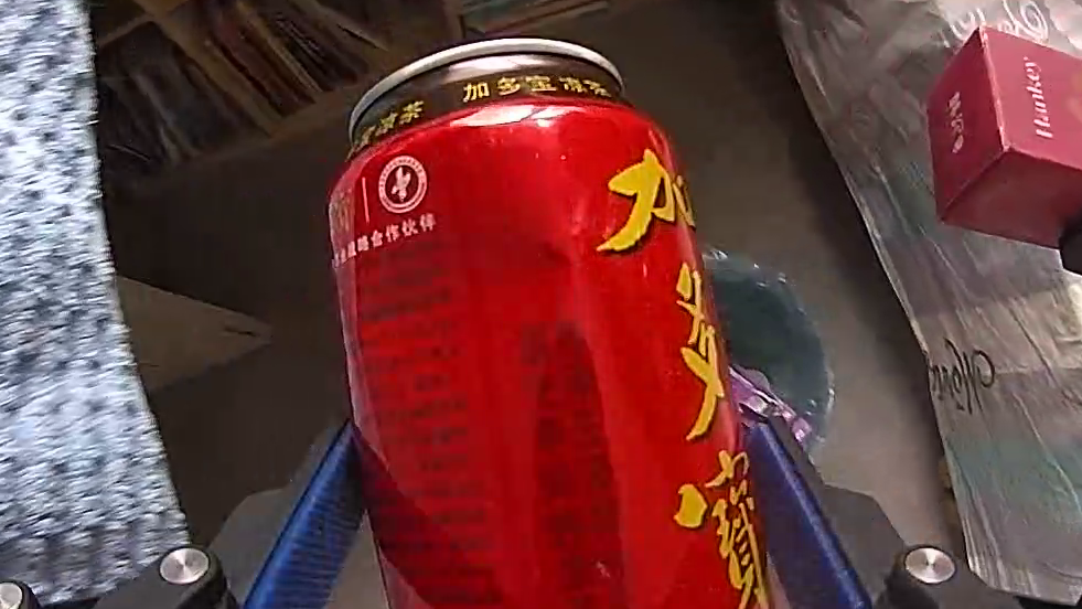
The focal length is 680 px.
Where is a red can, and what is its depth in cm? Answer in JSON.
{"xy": [558, 498], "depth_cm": 7.9}
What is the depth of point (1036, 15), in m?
0.478
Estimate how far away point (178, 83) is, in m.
0.727
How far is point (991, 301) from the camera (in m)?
0.581
